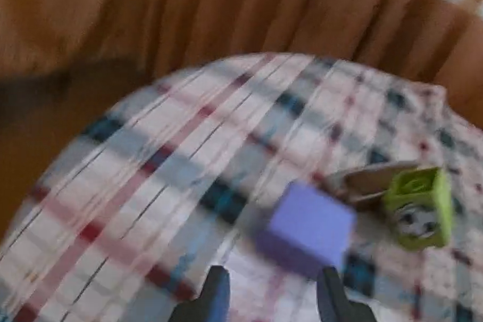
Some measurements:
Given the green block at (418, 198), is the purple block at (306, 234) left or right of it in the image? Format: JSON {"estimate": "left"}
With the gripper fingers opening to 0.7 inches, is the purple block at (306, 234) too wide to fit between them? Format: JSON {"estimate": true}
